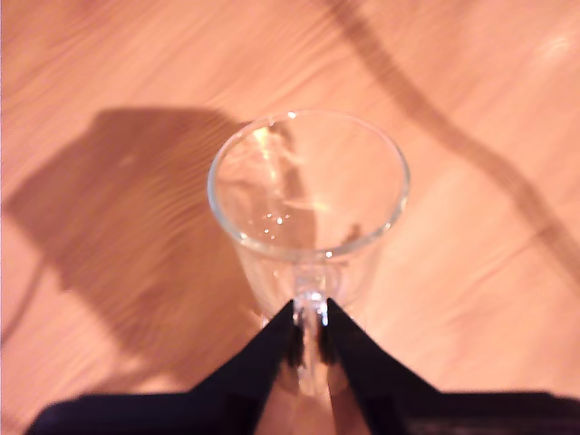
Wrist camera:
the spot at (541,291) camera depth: 0.279 m.
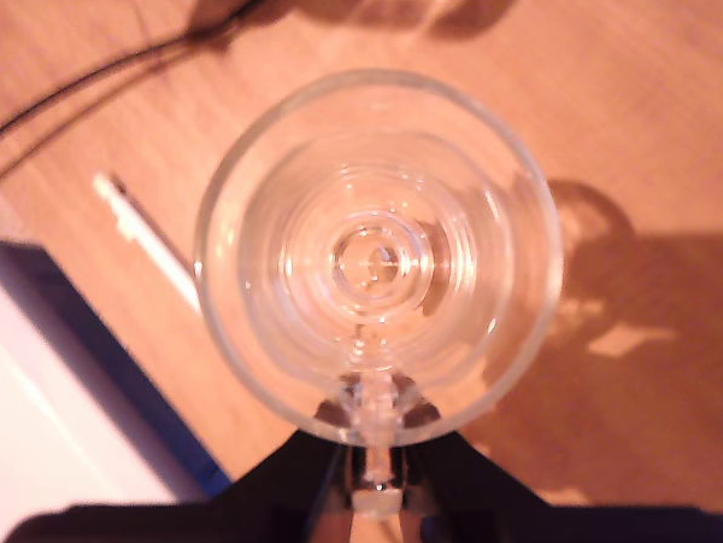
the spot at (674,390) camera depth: 0.217 m.
